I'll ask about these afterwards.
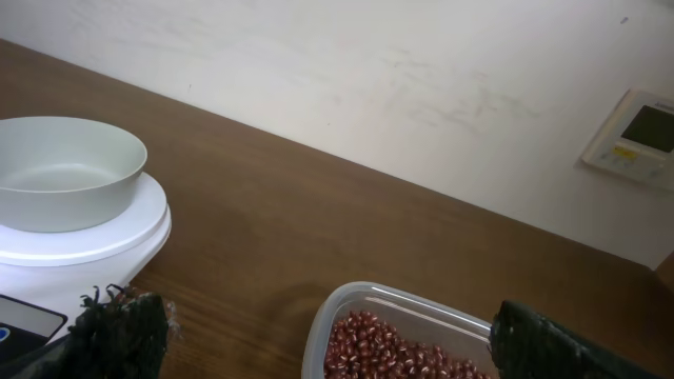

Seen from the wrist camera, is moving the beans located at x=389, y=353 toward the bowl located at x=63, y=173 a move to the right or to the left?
left
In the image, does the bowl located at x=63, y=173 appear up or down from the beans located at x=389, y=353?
up
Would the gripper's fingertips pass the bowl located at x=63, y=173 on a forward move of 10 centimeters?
no
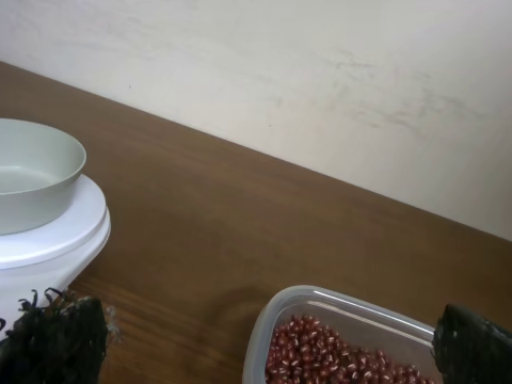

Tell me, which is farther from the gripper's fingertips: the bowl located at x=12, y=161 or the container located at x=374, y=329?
the bowl
